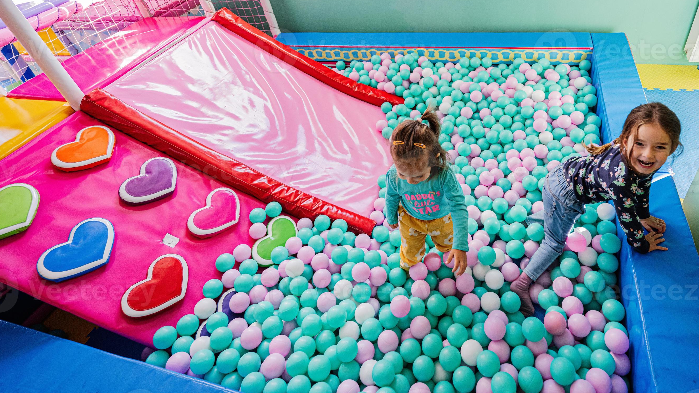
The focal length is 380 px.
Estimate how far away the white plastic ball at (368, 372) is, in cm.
131.7
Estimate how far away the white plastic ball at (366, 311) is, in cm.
148.8
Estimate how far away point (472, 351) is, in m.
1.303
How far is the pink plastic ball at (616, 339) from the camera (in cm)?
124.4
